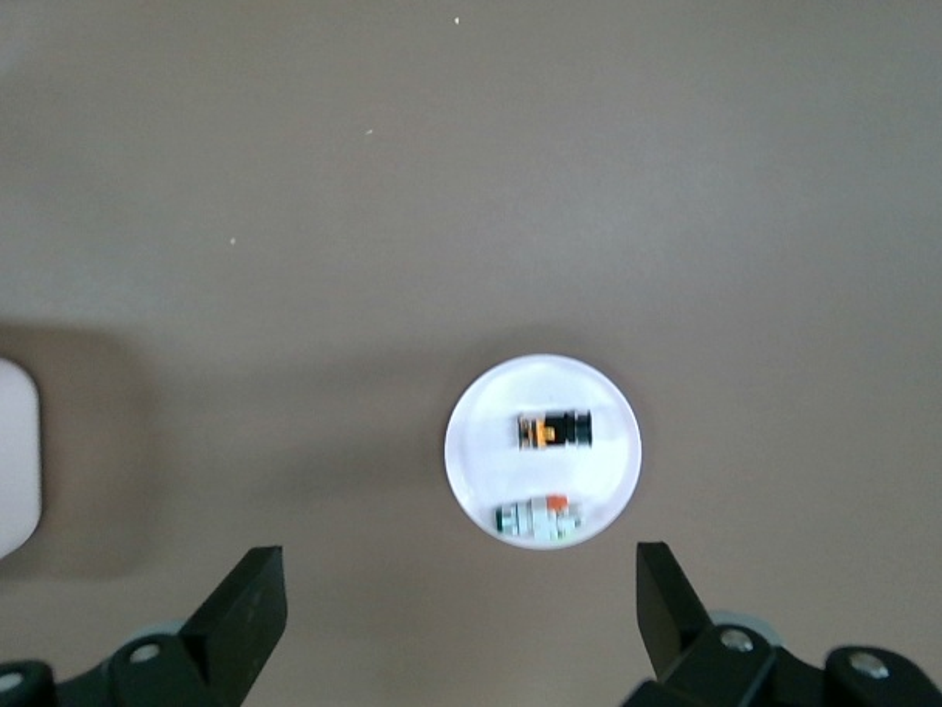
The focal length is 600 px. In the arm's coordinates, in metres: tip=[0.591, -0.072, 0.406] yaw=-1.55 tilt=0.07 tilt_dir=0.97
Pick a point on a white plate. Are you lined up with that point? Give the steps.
White plate: at (473, 430)
Going straight down, the gripper lands at: (506, 367)
Gap right in the image ≈ -0.033 m
Gap up in the image ≈ -0.061 m
Image right, in the arm's axes = (cos(yaw), sin(yaw)) = (cos(-1.55), sin(-1.55)) = (0.021, -1.000)
Image up, in the arm's axes = (-sin(yaw), cos(yaw)) = (1.000, 0.021)
Move = gap right × image right + gap up × image up = -0.033 × (0.021, -1.000) + (-0.061) × (1.000, 0.021) = (-0.062, 0.032) m
New position = tip + move = (0.591, -0.072) + (-0.062, 0.032) = (0.529, -0.040) m
Distance to move = √((-0.062)² + 0.032²) = 0.070 m
Lined up (within 0.02 m)? 0.070 ≥ 0.02, so no
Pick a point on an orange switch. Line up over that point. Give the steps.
Orange switch: at (556, 430)
Going straight down, the gripper lands at: (506, 367)
Gap right in the image ≈ 0.046 m
Gap up in the image ≈ -0.055 m
Image right, in the arm's axes = (cos(yaw), sin(yaw)) = (cos(-1.55), sin(-1.55)) = (0.021, -1.000)
Image up, in the arm's axes = (-sin(yaw), cos(yaw)) = (1.000, 0.021)
Move = gap right × image right + gap up × image up = 0.046 × (0.021, -1.000) + (-0.055) × (1.000, 0.021) = (-0.054, -0.047) m
New position = tip + move = (0.591, -0.072) + (-0.054, -0.047) = (0.537, -0.119) m
Distance to move = √((-0.054)² + (-0.047)²) = 0.072 m
Lined up already (within 0.02 m)? 0.072 ≥ 0.02, so no
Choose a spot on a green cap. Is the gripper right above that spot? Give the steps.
Green cap: at (543, 518)
Going straight down, the gripper lands at: (506, 367)
Gap right in the image ≈ 0.032 m
Gap up in the image ≈ -0.141 m
Image right, in the arm's axes = (cos(yaw), sin(yaw)) = (cos(-1.55), sin(-1.55)) = (0.021, -1.000)
Image up, in the arm's axes = (-sin(yaw), cos(yaw)) = (1.000, 0.021)
Move = gap right × image right + gap up × image up = 0.032 × (0.021, -1.000) + (-0.141) × (1.000, 0.021) = (-0.140, -0.035) m
New position = tip + move = (0.591, -0.072) + (-0.140, -0.035) = (0.451, -0.107) m
Distance to move = √((-0.140)² + (-0.035)²) = 0.144 m
Lined up (within 0.02 m)? 0.144 ≥ 0.02, so no
